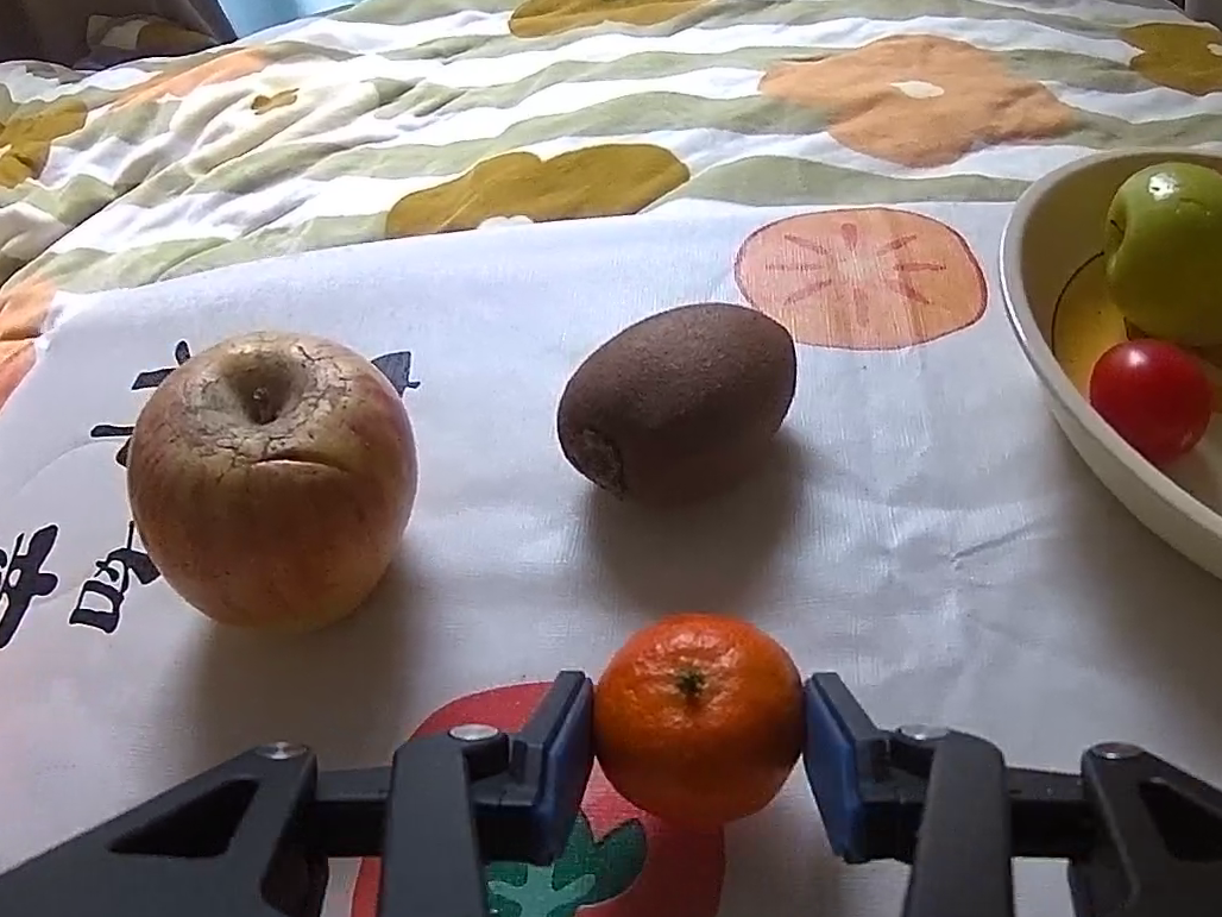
Q1. Measured against the kiwi at (676,409), does the wrinkled apple at (273,453) sit left or right in the frame?
A1. left

Q2. Given a maximum jaw aperture of 0.09 metres, is the kiwi at (676,409) narrow enough to be grasped between the jaws? (Y/N)
A2. Y

